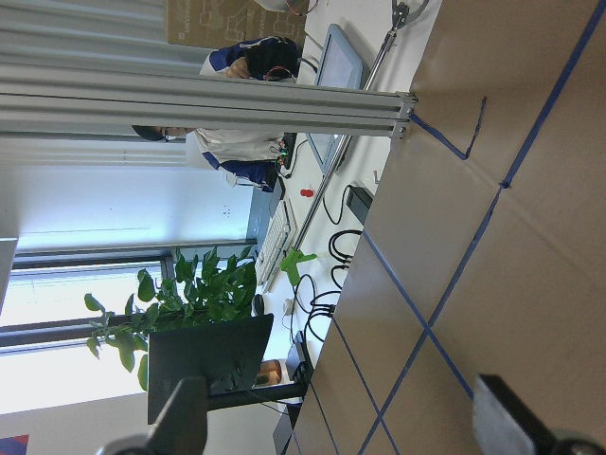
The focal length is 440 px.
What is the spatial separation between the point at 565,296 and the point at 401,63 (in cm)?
53.3

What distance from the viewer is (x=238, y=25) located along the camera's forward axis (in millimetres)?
2774

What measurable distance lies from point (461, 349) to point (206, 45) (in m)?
2.695

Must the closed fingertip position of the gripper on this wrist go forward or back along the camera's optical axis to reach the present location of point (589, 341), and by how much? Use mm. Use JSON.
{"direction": "forward", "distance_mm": 265}

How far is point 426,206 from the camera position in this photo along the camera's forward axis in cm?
64.8

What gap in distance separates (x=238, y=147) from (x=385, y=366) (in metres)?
1.069

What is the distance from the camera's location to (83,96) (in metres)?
0.497

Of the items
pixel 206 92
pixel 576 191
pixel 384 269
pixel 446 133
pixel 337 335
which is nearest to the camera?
pixel 576 191

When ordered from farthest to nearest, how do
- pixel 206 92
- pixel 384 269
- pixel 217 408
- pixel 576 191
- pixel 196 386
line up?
pixel 217 408, pixel 384 269, pixel 206 92, pixel 576 191, pixel 196 386

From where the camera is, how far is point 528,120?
479 mm

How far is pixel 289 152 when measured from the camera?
54.38 inches

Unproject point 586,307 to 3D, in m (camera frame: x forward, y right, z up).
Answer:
(0.427, 0.274, -0.078)

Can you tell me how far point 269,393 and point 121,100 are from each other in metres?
0.990

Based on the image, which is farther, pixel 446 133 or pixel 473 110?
pixel 446 133

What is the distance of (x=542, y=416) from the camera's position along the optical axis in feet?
1.572

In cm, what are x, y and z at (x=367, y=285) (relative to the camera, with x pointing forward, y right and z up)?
(82.0, 11.7, -10.8)

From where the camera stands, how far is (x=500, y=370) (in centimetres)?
53.0

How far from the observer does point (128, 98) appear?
1.692 feet

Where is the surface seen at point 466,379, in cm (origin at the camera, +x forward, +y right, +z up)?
(58.8, 21.5, -20.3)

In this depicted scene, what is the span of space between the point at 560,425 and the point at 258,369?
958 mm

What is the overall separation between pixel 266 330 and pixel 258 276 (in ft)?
1.715

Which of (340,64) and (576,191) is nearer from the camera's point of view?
(576,191)

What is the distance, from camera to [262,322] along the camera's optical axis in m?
1.168

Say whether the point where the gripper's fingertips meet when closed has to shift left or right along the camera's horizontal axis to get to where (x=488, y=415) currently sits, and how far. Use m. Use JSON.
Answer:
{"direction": "right", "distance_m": 0.044}

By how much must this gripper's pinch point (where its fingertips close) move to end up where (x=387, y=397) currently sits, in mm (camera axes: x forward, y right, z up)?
(614, 134, -241)

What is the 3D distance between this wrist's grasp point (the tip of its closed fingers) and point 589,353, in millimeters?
380

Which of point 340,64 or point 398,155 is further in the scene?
point 340,64
